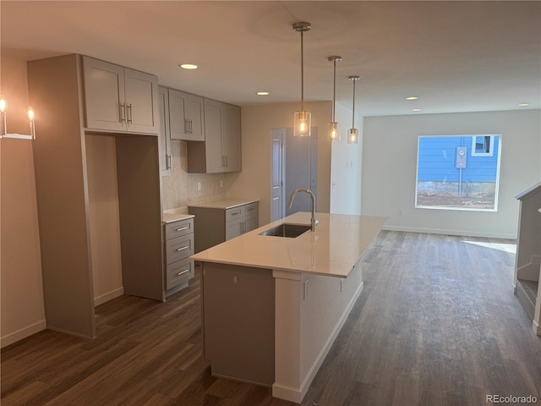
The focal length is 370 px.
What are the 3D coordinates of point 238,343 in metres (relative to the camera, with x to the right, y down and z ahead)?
(-0.21, 0.95, 2.51)

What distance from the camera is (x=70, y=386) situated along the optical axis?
252cm

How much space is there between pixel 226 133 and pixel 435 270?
353 cm

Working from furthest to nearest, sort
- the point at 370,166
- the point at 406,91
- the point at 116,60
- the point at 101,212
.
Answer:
the point at 370,166
the point at 406,91
the point at 101,212
the point at 116,60

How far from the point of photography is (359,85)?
13.7 feet

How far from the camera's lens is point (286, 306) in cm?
230

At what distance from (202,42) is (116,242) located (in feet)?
8.15

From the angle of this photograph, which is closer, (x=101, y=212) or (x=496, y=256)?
(x=101, y=212)

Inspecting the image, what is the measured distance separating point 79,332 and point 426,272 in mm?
4154

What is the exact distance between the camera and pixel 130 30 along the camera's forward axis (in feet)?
7.79

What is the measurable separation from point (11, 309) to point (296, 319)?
97.1 inches

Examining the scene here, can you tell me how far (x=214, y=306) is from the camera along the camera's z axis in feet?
8.41

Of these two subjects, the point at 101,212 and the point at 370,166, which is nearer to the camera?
the point at 101,212

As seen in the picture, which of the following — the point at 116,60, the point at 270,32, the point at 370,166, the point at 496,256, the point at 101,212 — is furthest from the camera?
the point at 370,166

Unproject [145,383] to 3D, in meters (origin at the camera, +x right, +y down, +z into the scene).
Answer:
(-0.86, 1.24, 2.54)

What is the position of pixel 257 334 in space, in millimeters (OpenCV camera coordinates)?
(-86, 866, 2443)

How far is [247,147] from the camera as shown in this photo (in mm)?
5887

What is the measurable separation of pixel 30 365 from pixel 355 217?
3.15m

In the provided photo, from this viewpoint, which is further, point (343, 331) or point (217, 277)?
point (343, 331)

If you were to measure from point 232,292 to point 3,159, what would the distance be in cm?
215

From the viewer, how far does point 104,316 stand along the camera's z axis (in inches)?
142

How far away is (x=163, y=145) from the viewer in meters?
4.22

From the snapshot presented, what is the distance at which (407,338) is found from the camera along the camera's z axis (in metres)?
3.19
